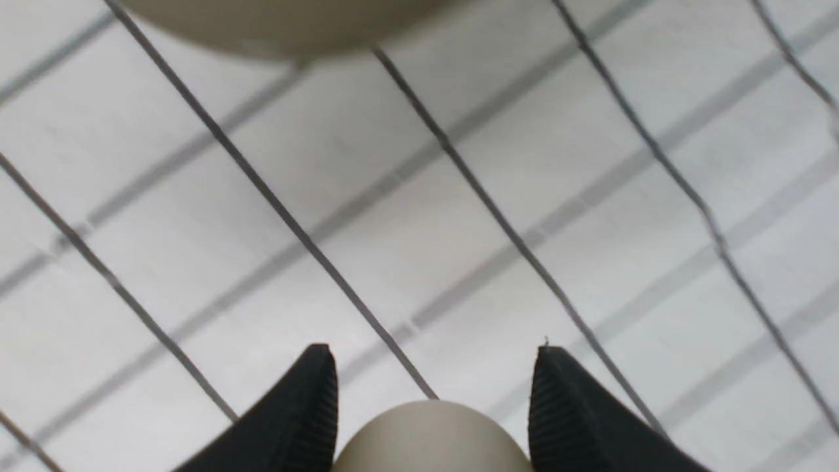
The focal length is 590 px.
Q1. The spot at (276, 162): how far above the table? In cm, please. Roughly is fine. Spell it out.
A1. zero centimetres

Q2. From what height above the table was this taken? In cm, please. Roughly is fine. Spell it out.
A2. thirty centimetres

